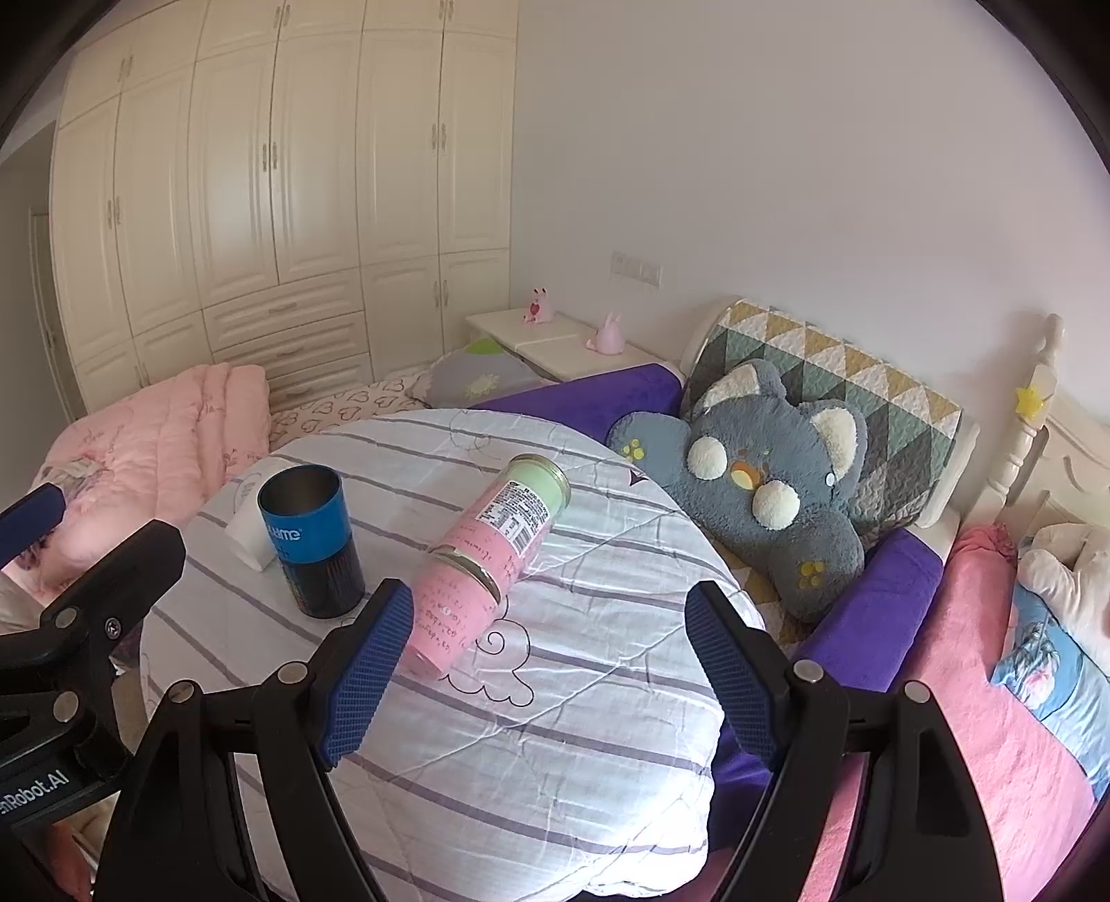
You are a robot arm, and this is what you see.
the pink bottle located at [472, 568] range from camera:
27.9 centimetres
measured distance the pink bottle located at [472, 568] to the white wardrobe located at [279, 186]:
196.3 centimetres
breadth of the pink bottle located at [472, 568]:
6.1 centimetres
